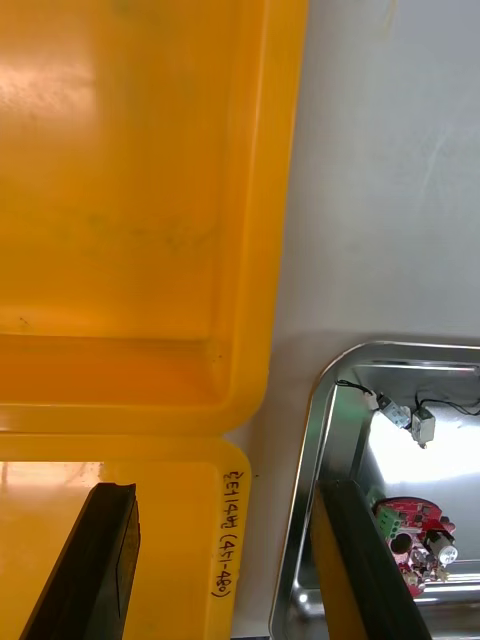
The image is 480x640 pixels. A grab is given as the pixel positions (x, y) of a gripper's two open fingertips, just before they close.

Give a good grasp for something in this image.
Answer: [[396, 426], [439, 422]]

